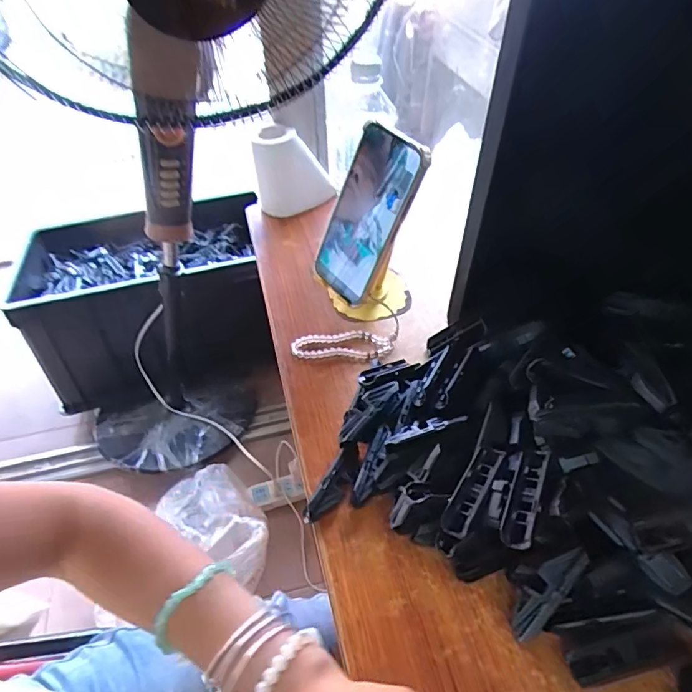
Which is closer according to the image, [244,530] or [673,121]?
[673,121]

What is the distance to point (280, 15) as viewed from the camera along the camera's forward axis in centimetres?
41.7

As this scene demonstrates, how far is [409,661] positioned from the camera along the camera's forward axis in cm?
31.2

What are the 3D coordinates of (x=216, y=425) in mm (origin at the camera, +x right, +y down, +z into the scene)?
(-291, 179, 1076)

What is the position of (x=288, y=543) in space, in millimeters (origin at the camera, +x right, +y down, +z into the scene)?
(-116, 398, 962)

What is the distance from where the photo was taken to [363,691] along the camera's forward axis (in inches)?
10.30

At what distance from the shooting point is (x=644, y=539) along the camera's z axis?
303 mm

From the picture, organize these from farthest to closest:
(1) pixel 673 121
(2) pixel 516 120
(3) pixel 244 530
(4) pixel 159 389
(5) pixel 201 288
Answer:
(4) pixel 159 389, (5) pixel 201 288, (3) pixel 244 530, (1) pixel 673 121, (2) pixel 516 120

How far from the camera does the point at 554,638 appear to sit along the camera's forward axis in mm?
315

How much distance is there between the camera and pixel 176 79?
20.62 inches

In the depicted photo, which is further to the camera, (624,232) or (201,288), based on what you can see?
(201,288)

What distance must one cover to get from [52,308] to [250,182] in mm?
550

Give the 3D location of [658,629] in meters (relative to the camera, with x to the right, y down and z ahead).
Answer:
(0.200, 0.181, 0.305)

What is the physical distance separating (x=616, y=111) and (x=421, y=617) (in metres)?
0.402

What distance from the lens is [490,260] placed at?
17.66 inches

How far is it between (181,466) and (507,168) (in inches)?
34.69

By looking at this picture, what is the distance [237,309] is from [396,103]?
0.550m

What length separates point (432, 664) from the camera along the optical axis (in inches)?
12.22

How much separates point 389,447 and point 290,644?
153 millimetres

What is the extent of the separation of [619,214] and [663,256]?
7.9 cm

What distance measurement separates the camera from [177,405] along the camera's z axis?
3.778 ft

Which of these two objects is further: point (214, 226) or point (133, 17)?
point (214, 226)

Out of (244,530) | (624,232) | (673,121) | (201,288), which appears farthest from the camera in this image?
(201,288)
